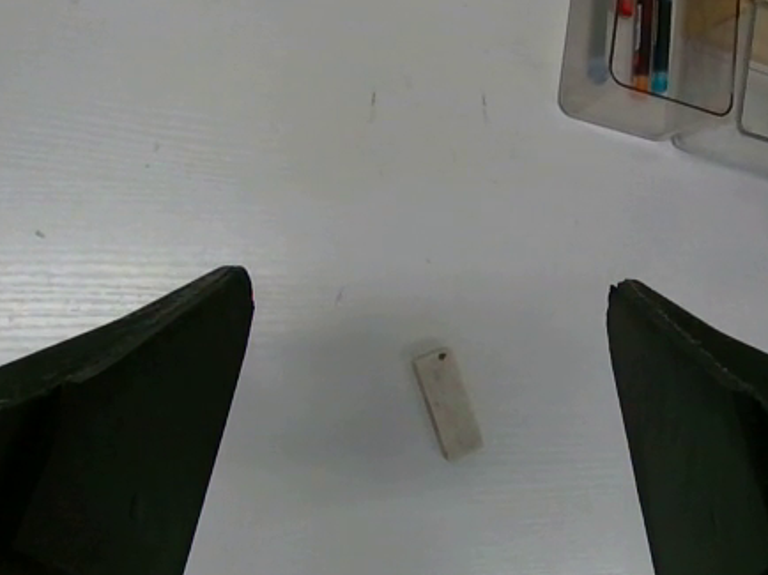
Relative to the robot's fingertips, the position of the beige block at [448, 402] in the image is lower.
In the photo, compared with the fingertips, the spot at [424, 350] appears lower.
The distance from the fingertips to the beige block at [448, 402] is 9 inches.
